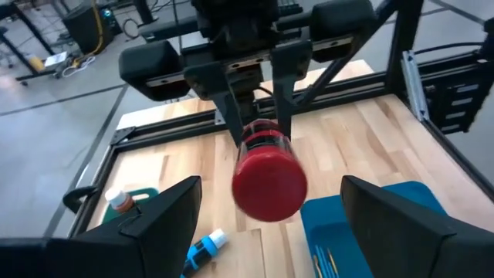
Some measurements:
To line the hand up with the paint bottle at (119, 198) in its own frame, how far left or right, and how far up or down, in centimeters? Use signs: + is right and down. [-23.4, 18.1]
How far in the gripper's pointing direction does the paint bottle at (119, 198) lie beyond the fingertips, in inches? 10.7
